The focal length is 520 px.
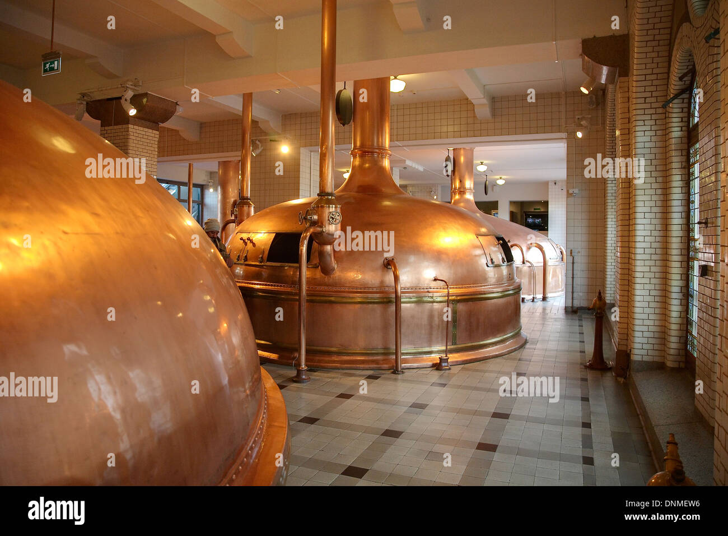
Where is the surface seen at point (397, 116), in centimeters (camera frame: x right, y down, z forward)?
(76, -342, 1177)

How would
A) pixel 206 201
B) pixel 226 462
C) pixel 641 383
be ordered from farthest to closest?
pixel 206 201
pixel 641 383
pixel 226 462

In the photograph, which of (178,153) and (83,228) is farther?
(178,153)

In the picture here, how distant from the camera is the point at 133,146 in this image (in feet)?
32.3

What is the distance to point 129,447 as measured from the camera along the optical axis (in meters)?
1.19

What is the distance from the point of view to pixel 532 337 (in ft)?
25.8

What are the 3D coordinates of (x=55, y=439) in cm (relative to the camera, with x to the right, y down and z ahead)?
(-63, 35, 106)

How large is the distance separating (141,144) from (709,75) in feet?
30.8

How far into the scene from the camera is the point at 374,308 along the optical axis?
235 inches

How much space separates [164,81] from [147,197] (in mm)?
7941

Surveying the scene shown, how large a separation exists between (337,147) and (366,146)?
660cm

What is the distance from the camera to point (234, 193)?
14656 millimetres

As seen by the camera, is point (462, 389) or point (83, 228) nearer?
point (83, 228)

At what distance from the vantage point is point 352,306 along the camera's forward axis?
596 cm

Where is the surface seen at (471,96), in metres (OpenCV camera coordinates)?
(2.06, -3.27, 9.95)

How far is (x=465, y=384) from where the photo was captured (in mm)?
5371

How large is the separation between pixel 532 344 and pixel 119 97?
812 cm

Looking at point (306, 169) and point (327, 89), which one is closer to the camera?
point (327, 89)

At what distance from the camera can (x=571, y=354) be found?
6.71m

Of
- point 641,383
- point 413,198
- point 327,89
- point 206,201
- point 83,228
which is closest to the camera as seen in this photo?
point 83,228

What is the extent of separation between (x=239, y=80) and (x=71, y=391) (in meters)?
7.83

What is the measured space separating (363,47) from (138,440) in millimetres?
6871

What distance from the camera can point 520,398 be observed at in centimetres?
489
